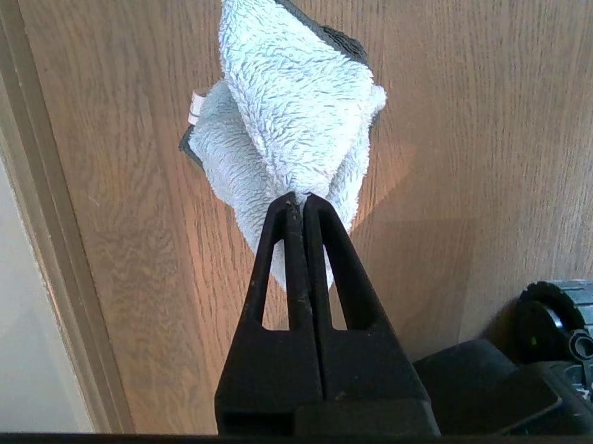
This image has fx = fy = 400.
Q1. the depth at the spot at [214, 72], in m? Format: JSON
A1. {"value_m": 0.426}

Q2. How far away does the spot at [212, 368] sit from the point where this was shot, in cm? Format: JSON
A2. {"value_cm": 58.6}

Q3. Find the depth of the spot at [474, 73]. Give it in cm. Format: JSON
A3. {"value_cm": 44.6}

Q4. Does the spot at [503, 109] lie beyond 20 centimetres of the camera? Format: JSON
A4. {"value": true}

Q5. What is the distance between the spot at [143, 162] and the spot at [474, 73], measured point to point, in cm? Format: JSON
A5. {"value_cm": 37.7}

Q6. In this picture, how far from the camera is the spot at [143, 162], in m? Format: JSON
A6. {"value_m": 0.458}

